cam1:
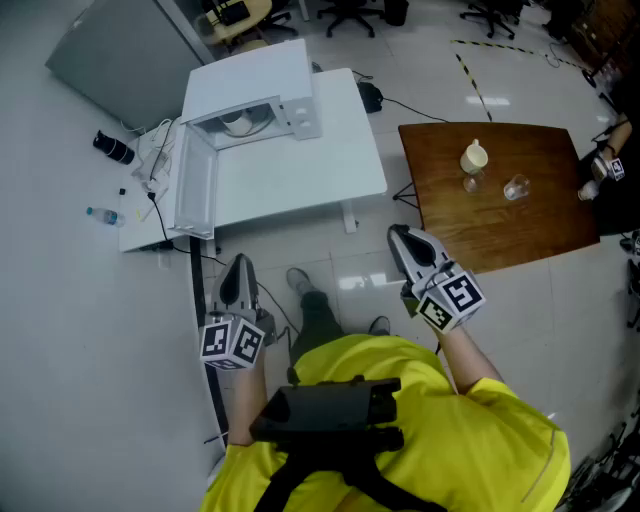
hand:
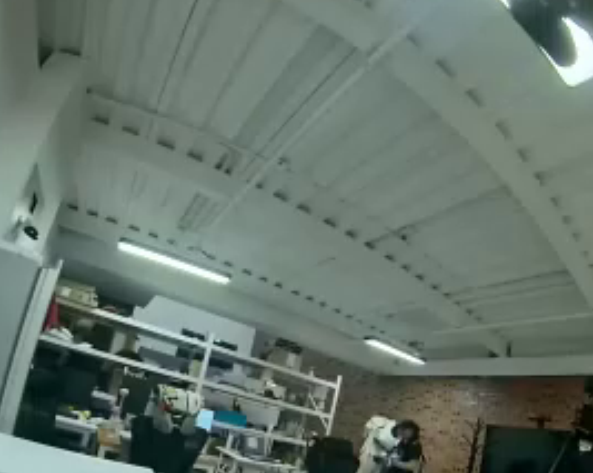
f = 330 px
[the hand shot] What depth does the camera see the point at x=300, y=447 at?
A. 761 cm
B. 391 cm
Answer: B
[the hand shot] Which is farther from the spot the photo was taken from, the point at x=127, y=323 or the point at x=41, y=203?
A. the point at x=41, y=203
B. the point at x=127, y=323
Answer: B
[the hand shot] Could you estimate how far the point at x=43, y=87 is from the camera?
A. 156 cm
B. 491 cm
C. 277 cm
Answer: A
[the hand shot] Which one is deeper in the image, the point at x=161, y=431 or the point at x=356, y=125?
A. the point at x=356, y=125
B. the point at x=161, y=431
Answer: A
